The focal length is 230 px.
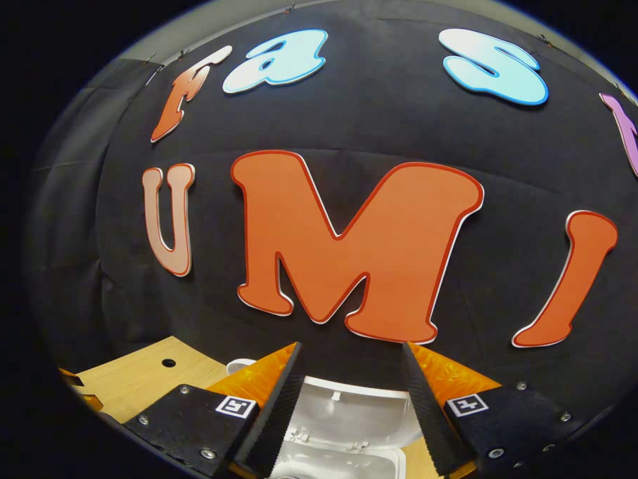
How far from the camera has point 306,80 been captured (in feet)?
0.821

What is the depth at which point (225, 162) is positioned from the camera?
321 mm

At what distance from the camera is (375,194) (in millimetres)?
253

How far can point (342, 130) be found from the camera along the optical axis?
0.251m

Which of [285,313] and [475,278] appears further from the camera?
[285,313]

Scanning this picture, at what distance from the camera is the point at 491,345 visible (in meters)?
0.250

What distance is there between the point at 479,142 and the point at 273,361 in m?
0.314

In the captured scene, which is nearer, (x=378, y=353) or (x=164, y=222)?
(x=378, y=353)

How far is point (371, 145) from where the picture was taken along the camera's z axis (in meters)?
0.244

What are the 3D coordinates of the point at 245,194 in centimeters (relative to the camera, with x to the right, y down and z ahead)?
(-10.8, -7.4, 31.4)

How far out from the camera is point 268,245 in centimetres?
32.1

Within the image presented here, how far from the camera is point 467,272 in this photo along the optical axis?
0.790 ft

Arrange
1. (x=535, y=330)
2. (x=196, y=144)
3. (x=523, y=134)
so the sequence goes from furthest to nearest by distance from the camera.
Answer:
(x=196, y=144) > (x=535, y=330) > (x=523, y=134)

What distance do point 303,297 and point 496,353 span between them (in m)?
0.351

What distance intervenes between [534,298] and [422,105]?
344 mm

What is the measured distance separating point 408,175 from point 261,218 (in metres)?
0.204

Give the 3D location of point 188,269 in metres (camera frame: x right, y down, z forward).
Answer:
(-0.280, 0.067, 0.421)

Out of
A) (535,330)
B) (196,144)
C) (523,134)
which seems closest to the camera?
(523,134)

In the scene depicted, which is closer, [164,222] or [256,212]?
[256,212]

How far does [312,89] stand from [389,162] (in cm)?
16.7

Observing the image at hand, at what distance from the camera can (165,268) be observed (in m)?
0.477

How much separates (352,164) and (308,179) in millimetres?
59

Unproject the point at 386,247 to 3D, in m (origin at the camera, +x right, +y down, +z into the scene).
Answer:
(0.081, 0.010, 0.263)
